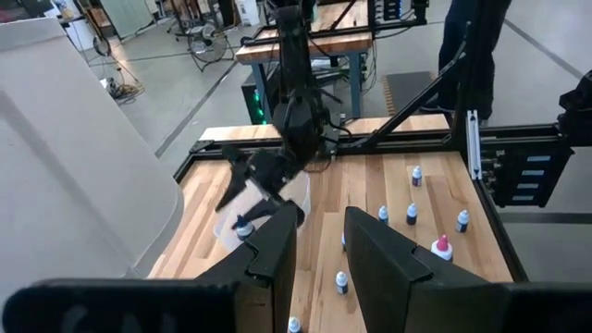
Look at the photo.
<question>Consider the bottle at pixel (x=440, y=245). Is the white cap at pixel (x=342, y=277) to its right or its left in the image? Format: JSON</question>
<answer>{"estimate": "left"}</answer>
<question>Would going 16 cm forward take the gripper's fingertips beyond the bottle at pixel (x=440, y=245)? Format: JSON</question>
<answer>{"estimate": false}</answer>
